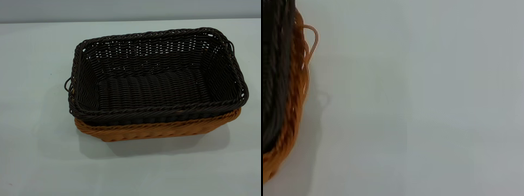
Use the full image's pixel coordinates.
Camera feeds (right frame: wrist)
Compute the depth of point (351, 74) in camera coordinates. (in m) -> approx. 0.557 metres
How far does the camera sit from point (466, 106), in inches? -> approx. 21.4 inches
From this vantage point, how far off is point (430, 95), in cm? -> approx. 54.8 centimetres
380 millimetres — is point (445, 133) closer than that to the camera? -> no
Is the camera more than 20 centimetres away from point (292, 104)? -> yes
